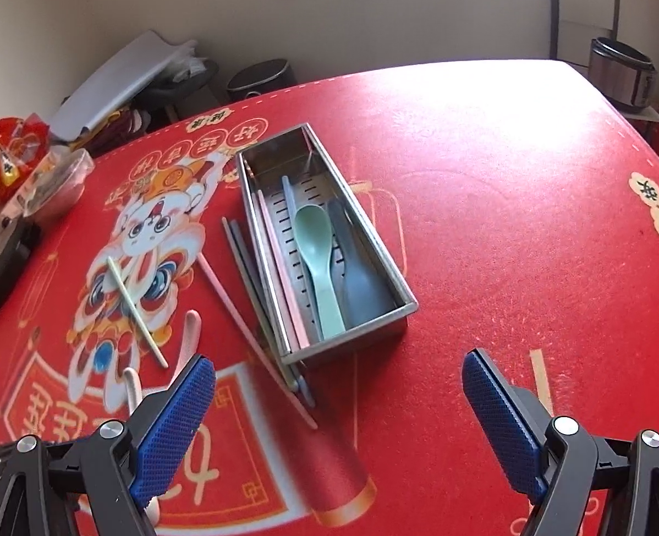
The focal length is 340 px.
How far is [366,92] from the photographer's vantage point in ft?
1.60

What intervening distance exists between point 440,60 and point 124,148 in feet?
3.76

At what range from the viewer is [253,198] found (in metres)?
0.34

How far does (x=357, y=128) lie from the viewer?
16.81 inches

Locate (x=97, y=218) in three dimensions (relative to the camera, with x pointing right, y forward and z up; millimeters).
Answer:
(-406, 489, 86)

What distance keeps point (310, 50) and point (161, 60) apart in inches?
21.82

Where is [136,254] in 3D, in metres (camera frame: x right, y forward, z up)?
(-0.251, 0.393, 0.018)

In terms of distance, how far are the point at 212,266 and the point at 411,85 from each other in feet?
1.32

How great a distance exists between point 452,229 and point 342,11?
111.7 centimetres

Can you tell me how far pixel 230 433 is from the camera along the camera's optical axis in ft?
0.77

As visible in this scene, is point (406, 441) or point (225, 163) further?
point (225, 163)

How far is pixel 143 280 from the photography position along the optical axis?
360mm

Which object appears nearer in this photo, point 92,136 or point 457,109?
point 457,109

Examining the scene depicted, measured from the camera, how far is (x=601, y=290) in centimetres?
21.8

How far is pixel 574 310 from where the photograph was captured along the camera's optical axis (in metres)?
0.22

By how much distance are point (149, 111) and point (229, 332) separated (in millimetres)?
1028

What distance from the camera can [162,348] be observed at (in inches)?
11.65

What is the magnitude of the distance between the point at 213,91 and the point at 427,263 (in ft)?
4.10

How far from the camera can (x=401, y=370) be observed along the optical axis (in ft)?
0.76

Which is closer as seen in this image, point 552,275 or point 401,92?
point 552,275

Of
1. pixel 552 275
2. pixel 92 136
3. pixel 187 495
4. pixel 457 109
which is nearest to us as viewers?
pixel 187 495

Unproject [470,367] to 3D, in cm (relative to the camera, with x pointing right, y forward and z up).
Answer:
(4.7, 10.3, -3.3)

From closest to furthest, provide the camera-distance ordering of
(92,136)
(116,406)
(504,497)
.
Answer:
(504,497) < (116,406) < (92,136)
